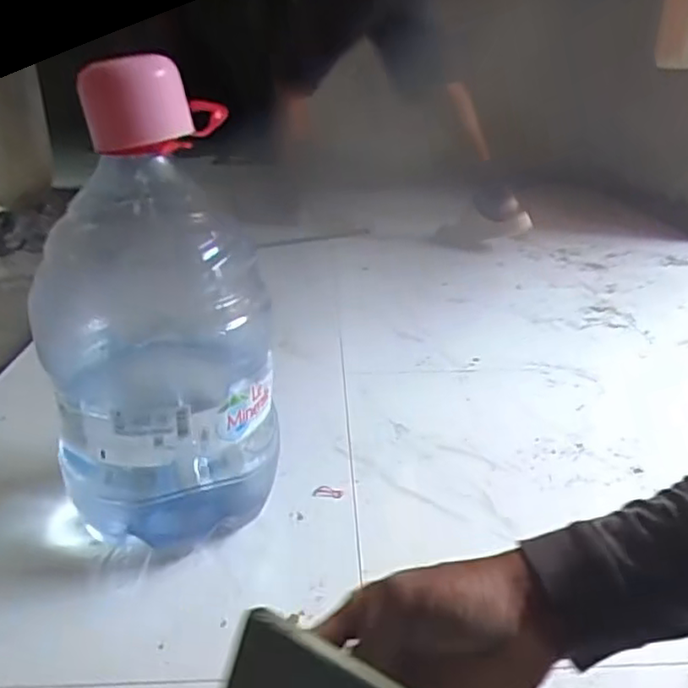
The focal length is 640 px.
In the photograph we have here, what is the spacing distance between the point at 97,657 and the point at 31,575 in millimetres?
151

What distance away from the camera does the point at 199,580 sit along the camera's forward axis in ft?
2.181

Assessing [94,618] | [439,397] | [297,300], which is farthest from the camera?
[297,300]

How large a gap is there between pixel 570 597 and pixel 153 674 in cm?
40.0

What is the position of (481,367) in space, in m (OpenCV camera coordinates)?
(0.239, 0.040, 1.119)

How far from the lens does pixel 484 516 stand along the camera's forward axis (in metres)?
0.760

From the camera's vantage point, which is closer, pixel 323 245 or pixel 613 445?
pixel 613 445

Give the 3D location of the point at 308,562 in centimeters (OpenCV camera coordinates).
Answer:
(-3.9, 23.6, 69.5)

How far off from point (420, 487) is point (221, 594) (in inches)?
11.13

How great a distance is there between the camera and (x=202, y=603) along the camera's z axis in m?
0.639

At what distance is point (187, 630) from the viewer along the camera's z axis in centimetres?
61.5

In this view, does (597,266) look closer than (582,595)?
No

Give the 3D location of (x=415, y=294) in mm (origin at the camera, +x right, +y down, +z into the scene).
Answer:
(160, -111, 1444)

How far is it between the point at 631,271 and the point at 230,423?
126.6 centimetres

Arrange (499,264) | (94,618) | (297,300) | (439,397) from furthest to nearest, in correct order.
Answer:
(499,264)
(297,300)
(439,397)
(94,618)

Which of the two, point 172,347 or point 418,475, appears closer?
point 172,347

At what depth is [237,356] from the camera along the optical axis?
760 millimetres

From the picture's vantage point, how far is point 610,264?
161.6 centimetres

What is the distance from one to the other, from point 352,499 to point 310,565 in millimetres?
127

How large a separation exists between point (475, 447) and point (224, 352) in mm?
380

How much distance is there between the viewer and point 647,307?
4.467ft

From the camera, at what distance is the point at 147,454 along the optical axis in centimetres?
62.8

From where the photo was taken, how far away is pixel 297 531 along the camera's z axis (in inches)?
29.33
